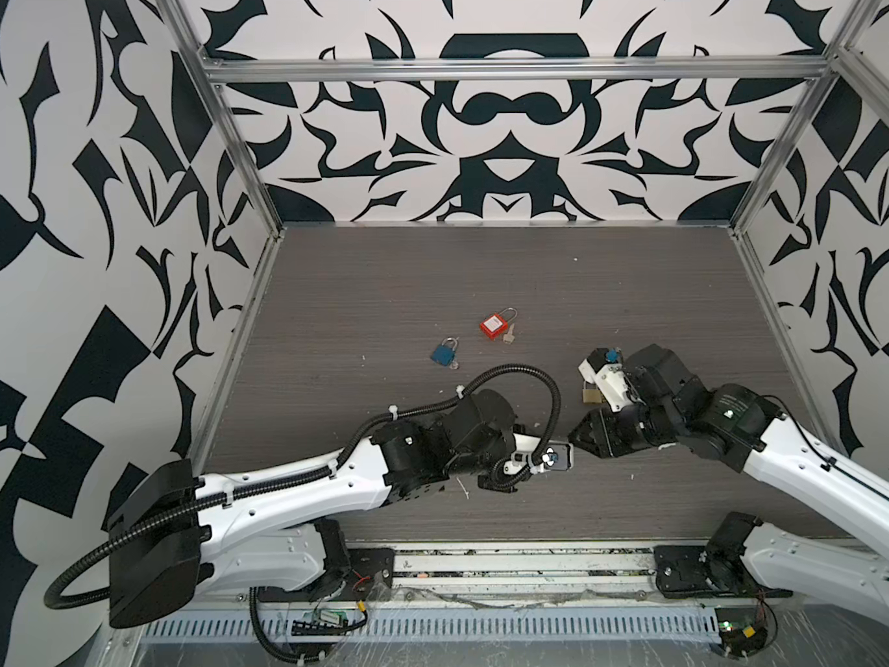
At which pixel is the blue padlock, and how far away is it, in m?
(444, 353), 0.998 m
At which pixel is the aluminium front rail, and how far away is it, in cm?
(422, 573), 76.3 cm
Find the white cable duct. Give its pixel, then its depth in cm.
(691, 623), 72.1 cm
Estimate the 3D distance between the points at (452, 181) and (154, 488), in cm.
89.6
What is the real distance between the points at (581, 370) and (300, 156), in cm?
80.4
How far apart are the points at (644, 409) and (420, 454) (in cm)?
29.4
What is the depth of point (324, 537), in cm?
65.3
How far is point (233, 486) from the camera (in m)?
0.44
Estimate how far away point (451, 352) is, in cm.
99.8
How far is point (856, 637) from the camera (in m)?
0.71
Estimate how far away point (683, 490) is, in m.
0.85
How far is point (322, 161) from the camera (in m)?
1.14
